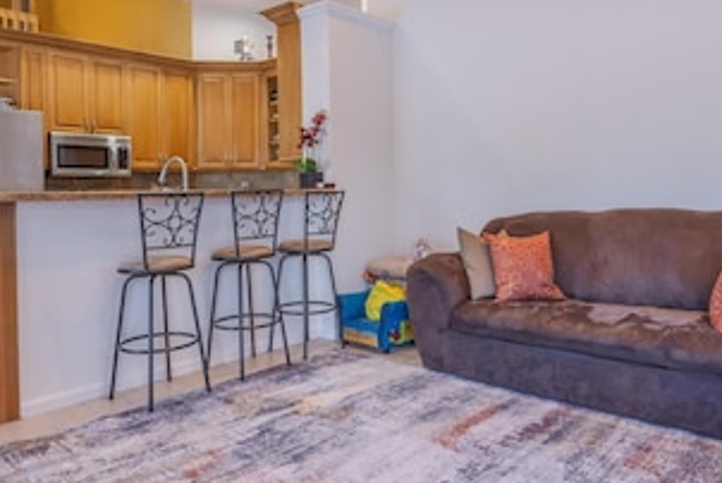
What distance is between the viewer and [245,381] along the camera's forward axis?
11.5 feet

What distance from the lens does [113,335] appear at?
3330 millimetres

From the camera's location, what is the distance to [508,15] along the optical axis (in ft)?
13.9

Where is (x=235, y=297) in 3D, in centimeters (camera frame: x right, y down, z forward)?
(-81, 34, 393)

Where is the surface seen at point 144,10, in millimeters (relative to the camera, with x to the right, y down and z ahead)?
(-2617, -2806, 7031)

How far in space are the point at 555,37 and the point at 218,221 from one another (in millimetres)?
2571

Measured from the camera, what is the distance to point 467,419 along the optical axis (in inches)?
115

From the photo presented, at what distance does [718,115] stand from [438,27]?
210 centimetres

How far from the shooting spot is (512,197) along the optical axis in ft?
14.2

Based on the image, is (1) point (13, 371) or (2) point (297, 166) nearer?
(1) point (13, 371)

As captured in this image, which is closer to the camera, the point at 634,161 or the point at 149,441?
the point at 149,441

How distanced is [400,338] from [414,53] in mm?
2270

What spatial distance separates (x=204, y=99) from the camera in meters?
7.01

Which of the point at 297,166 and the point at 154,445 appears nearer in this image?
the point at 154,445

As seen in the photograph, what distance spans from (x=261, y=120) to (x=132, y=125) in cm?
147

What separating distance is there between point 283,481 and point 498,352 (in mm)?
1464

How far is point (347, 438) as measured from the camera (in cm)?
272

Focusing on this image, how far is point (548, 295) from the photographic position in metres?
3.53

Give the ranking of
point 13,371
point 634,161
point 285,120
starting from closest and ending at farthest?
point 13,371 < point 634,161 < point 285,120

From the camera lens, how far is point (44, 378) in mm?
3090

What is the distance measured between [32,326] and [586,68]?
3.60 m

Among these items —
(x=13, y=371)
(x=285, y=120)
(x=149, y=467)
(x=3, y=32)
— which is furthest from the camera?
(x=3, y=32)

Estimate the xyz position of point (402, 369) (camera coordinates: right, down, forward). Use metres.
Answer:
(0.25, 0.75, 3.72)
